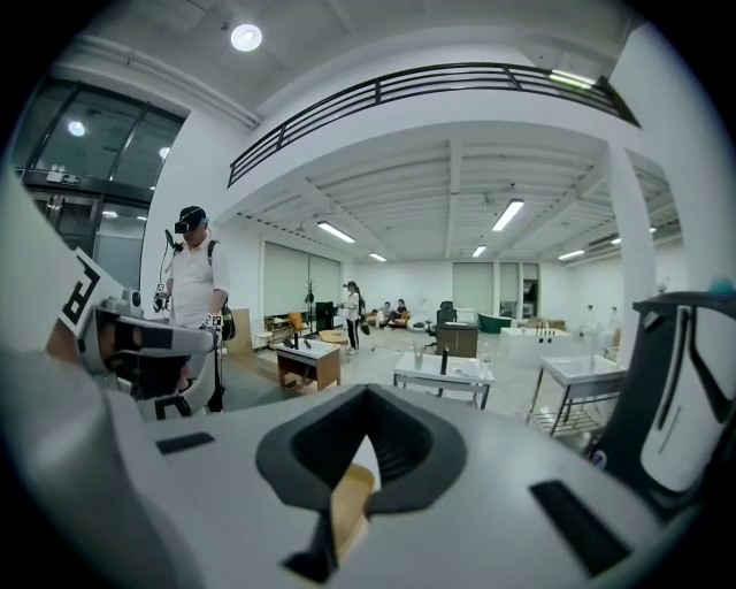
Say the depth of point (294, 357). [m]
It's about 1.58 metres away.
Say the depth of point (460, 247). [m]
It's about 4.49 metres away.
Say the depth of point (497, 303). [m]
It's about 4.38 metres away.
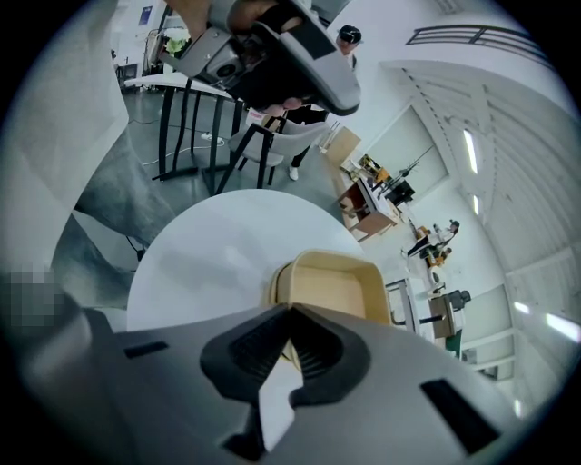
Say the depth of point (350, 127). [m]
It's about 2.51 metres away.
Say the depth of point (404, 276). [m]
It's about 2.38 metres away.
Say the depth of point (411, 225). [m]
It's about 4.54 metres away.
